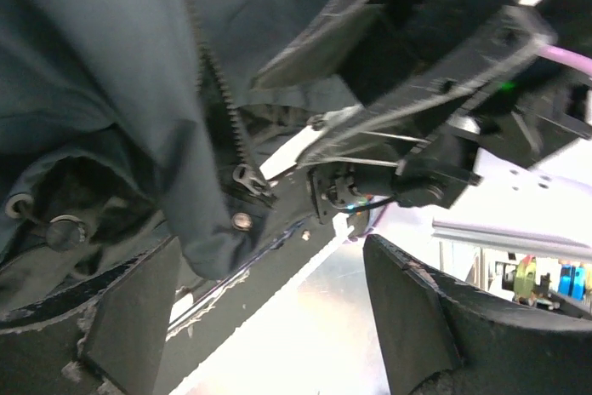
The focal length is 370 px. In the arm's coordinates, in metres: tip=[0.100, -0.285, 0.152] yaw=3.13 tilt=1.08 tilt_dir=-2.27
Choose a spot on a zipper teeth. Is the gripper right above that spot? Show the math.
Zipper teeth: pixel (241, 138)
Spot straight below the gripper: (202, 228)
Gap right in the picture ~ 0.035 m
Gap up in the picture ~ 0.043 m
Picture right, in the arm's axes = (cos(yaw), sin(yaw)) = (cos(3.13), sin(3.13)) = (-1.000, 0.012)
Picture up, in the arm's axes = (-sin(yaw), cos(yaw)) = (-0.012, -1.000)
Move = gap right * picture right + gap up * picture up = 0.035 * (-1.000, 0.012) + 0.043 * (-0.012, -1.000) = (-0.036, -0.043) m
Goal = tip + move = (0.100, -0.285) + (-0.036, -0.043) = (0.064, -0.328) m
Distance to move = sqrt((-0.036)**2 + (-0.043)**2) = 0.056 m
Lined up (within 0.02 m)? 0.056 >= 0.02, so no
